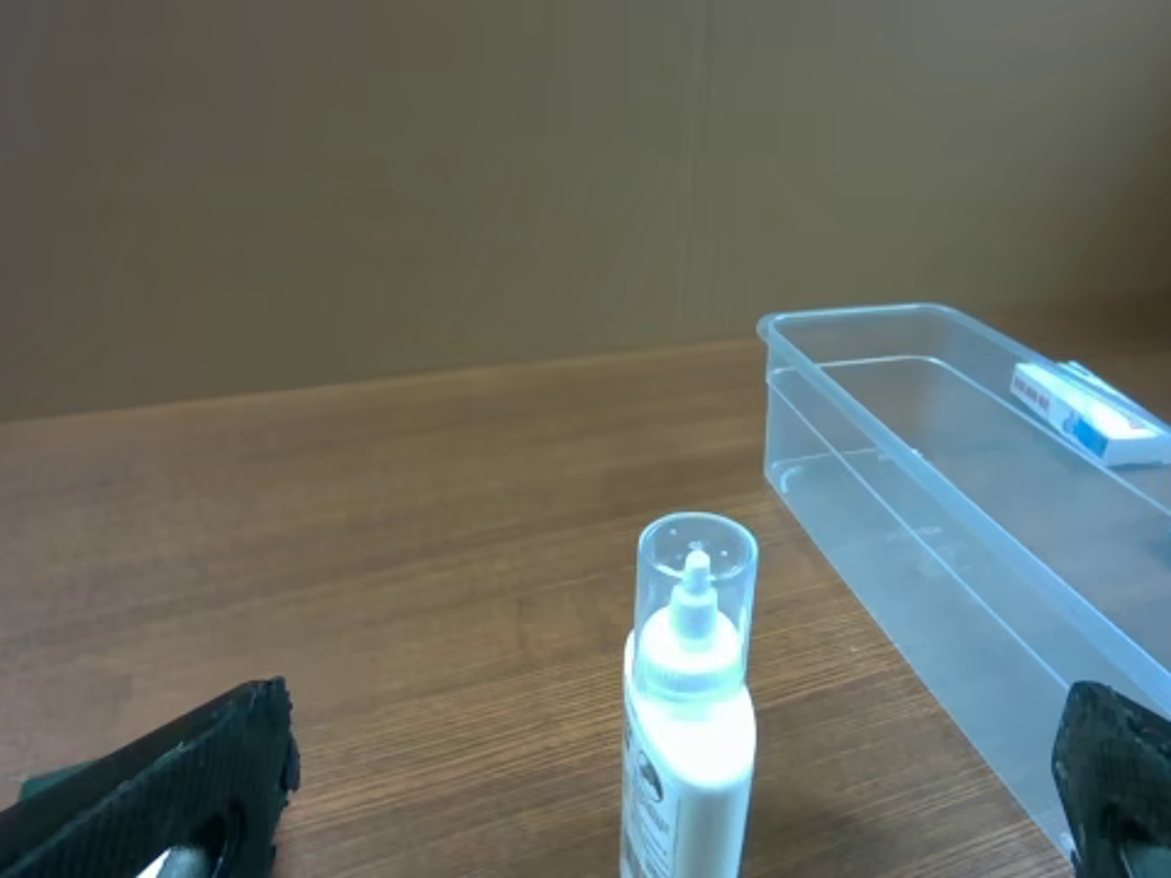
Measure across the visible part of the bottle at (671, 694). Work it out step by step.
Physical size ≈ 3.0 cm
Opposite edges: (625, 694), (749, 696)
Apparent size = sqrt((749 - 625)^2 + (696 - 694)^2) = 124 px
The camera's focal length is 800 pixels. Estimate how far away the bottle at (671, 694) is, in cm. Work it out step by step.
Distance = focal length * physical size / apparent size = 800 * 3.0 / 124 = 19.4 cm
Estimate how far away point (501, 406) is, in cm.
55.9
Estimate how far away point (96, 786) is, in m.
0.07
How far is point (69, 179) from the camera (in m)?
0.47
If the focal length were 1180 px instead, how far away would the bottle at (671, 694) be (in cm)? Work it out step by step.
Distance = focal length * physical size / apparent size = 1180 * 3.0 / 124 = 28.5 cm
